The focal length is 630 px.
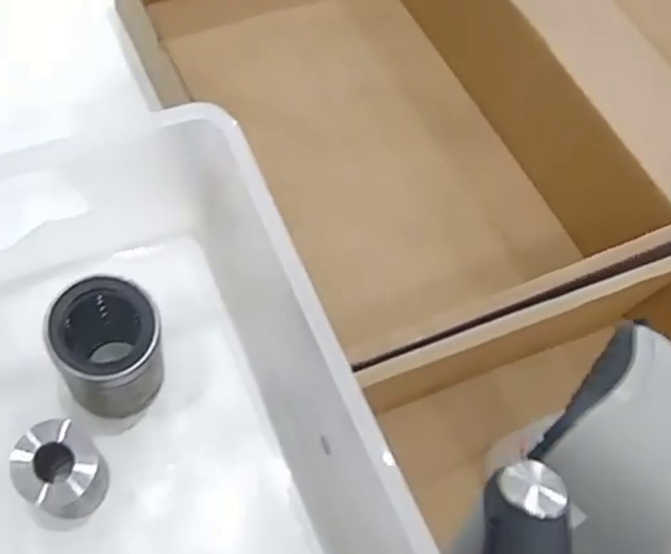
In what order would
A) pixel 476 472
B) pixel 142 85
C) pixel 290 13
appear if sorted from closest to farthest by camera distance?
pixel 476 472, pixel 142 85, pixel 290 13

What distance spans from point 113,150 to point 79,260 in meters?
0.089

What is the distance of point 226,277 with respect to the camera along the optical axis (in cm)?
34.6

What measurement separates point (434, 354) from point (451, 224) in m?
0.132

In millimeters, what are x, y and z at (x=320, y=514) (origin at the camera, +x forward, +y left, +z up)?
(303, 9, -116)

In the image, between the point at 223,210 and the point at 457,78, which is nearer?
the point at 223,210

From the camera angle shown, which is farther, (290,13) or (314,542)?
(290,13)

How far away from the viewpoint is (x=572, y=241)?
16.09 inches

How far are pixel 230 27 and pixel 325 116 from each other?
0.098 metres

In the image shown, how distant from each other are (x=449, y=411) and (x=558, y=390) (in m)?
0.064

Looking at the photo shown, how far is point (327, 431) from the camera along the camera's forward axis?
26.3 centimetres

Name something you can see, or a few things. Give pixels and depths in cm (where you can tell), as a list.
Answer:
- collar [55,464]: 25.4 cm
- bushing [103,349]

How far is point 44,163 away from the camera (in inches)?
10.28

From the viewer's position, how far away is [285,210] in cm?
37.9

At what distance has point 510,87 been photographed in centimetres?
41.8

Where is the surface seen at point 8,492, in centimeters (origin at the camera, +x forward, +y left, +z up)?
(27.8, 16.1, -10.6)

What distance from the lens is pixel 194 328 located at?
0.337 m

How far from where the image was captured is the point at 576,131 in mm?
386
